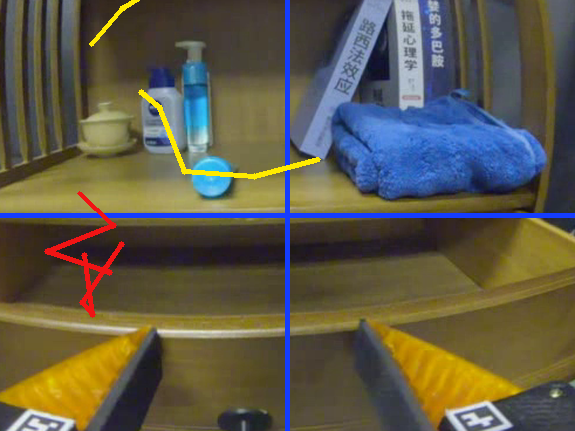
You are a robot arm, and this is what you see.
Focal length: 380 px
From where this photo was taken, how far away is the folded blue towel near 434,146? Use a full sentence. The folded blue towel near 434,146 has a depth from the camera of 28.1 cm.
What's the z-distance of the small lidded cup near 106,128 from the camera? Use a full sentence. Along the camera's viewing axis, the small lidded cup near 106,128 is 48.9 cm out.
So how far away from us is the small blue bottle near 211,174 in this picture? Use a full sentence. The z-distance from the camera to the small blue bottle near 211,174 is 29.8 cm.
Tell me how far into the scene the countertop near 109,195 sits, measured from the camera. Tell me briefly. The scene depth at the countertop near 109,195 is 32.3 cm.
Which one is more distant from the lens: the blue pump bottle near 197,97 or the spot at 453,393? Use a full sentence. Checking the blue pump bottle near 197,97 against the spot at 453,393, the farther from the camera turns out to be the blue pump bottle near 197,97.
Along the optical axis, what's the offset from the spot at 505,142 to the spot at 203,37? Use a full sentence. The additional distance from the camera to the spot at 203,37, beyond the spot at 505,142, is 27.3 cm.
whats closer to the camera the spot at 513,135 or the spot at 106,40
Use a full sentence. Weighing the spot at 513,135 against the spot at 106,40 for camera distance, the nearer is the spot at 513,135.
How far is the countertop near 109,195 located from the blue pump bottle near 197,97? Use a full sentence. The estimated distance from the blue pump bottle near 197,97 to the countertop near 109,195 is 26.6 cm.
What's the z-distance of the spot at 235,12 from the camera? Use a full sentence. The distance between the lens and the spot at 235,12 is 53.7 cm.
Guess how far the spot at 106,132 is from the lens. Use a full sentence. The camera is separated from the spot at 106,132 by 49.2 cm.
